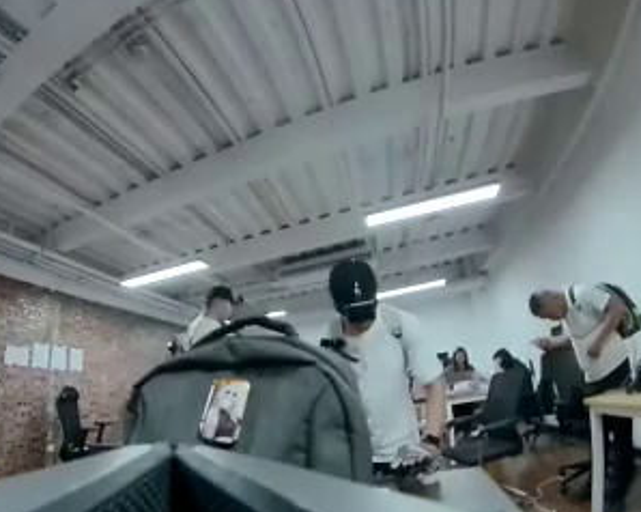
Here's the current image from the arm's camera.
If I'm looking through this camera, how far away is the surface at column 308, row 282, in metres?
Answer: 5.00 meters
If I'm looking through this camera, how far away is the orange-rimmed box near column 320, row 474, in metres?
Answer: not in the image
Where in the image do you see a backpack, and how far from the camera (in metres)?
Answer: column 248, row 394, 0.34 meters
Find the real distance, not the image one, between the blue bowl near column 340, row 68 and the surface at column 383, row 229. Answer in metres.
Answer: not in frame
